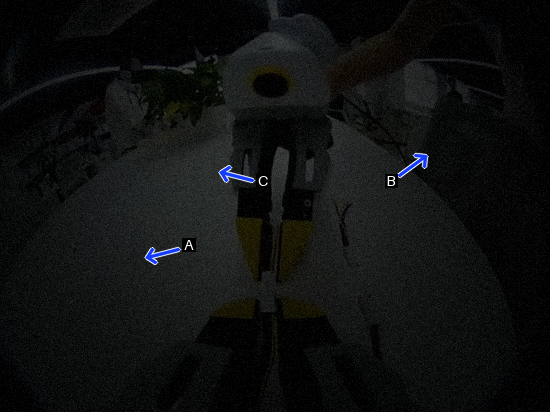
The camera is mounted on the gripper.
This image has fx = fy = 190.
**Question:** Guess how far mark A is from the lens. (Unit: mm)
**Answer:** 165 millimetres

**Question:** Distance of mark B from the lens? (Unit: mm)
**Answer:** 259 millimetres

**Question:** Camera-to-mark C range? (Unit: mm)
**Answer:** 330 millimetres

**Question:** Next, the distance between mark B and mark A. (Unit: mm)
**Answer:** 455 millimetres

